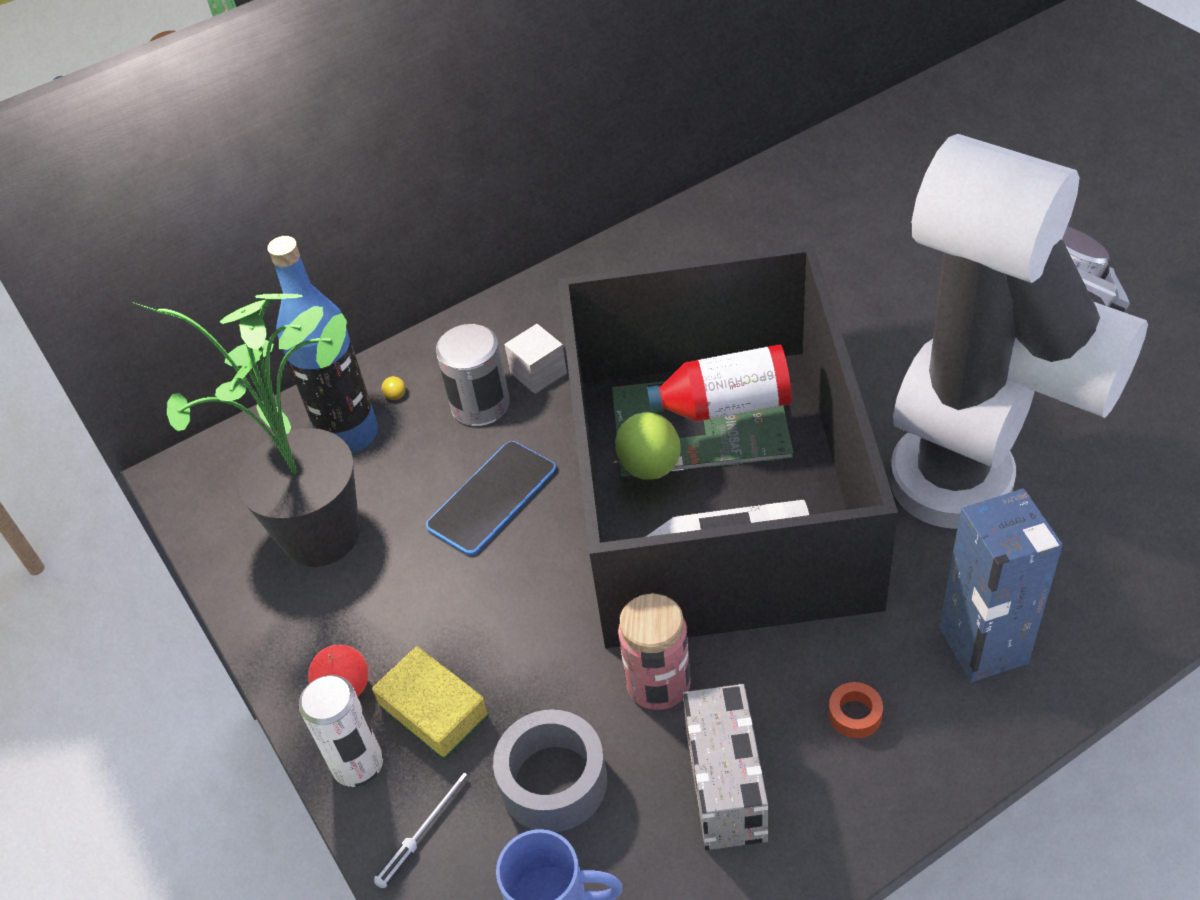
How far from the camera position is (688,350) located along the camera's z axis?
1.64 metres

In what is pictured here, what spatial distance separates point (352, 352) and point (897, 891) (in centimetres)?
105.0

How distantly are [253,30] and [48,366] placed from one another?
5.038 feet

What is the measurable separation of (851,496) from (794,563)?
16.4 centimetres

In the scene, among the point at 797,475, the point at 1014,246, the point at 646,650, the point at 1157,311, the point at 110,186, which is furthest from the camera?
the point at 1157,311

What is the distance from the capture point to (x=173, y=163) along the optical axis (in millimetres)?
1435

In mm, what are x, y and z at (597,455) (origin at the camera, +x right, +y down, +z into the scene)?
(-3, 7, 1581)

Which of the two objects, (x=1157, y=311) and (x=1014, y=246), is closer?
(x=1014, y=246)

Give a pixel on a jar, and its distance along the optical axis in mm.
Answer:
[654,651], 1269 mm

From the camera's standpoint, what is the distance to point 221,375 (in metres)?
1.65

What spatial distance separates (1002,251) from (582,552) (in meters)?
0.58

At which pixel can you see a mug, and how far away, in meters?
(548,870), 1.249 meters

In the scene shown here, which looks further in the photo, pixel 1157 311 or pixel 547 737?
pixel 1157 311

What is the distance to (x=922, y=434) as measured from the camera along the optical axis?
1.41 metres

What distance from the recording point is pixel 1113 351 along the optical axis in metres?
1.28

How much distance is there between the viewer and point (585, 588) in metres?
1.46

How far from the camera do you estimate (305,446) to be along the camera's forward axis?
148.0 cm

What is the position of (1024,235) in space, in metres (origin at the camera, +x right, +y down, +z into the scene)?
(0.366, -0.185, 1.144)

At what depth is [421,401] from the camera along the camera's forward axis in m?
1.67
